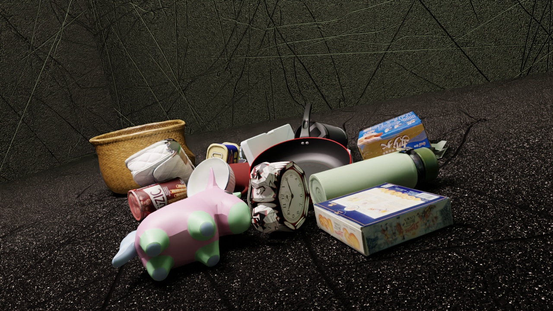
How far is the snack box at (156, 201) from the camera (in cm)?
93.0
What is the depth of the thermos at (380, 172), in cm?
70.9
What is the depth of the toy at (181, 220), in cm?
62.3
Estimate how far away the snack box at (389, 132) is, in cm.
100.7
